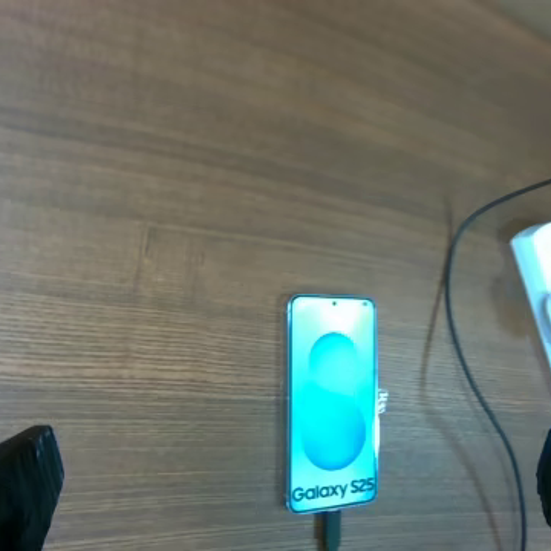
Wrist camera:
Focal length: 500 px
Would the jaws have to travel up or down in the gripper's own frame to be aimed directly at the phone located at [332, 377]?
down

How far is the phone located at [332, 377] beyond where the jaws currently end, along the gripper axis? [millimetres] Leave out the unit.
214

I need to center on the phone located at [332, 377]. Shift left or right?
right

